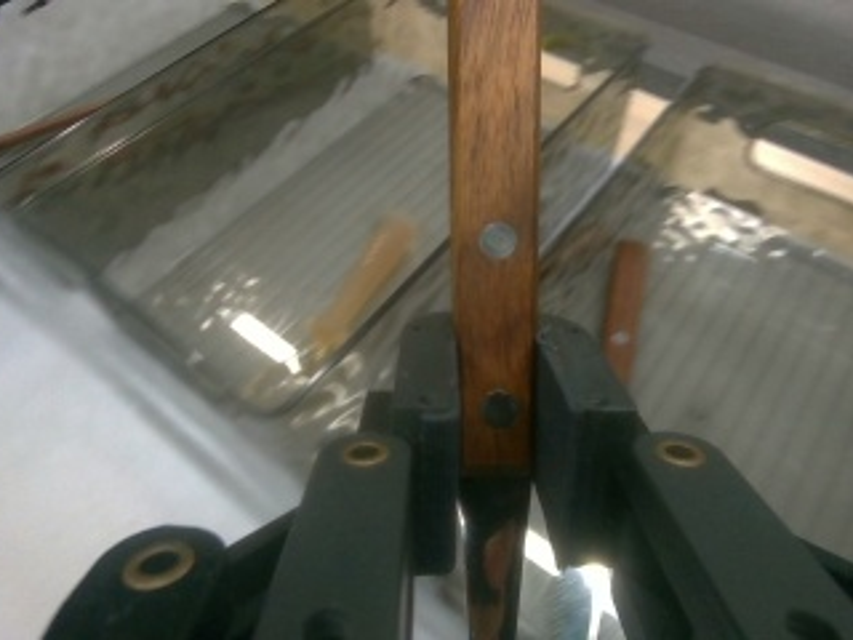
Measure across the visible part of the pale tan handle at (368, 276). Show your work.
Actual size ≈ 8.6 cm
Opposite edges: (316, 351), (410, 218)
Size in the image = √((410 − 316)² + (351 − 218)²) = 163 px
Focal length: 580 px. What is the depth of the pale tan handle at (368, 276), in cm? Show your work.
Depth = focal length × actual size ÷ size in the image = 580 × 8.6 ÷ 163 = 30.6 cm
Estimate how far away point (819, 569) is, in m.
0.052
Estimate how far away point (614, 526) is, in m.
0.074
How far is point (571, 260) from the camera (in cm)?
24.4
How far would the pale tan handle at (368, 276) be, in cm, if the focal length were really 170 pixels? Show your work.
Depth = focal length × actual size ÷ size in the image = 170 × 8.6 ÷ 163 = 9.0 cm
